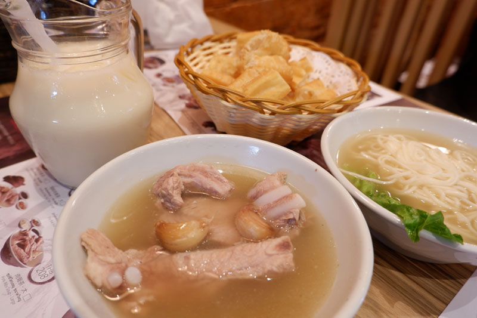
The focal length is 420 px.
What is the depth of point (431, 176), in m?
0.353
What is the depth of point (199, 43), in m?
0.477
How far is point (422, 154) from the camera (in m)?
0.376
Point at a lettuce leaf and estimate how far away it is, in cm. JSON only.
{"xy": [406, 212], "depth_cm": 26.9}
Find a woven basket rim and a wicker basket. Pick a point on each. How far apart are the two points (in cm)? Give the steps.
Woven basket rim: pixel (276, 103), depth ~ 33.8 cm
Wicker basket: pixel (262, 109), depth ~ 34.0 cm
Gap across the image ~ 1.2 cm
Depth gap = 34.0 - 33.8 = 0.2 cm
Distance = sqrt(gap across the image**2 + depth gap**2) = sqrt(1.2**2 + 0.2**2) = 1.2 cm
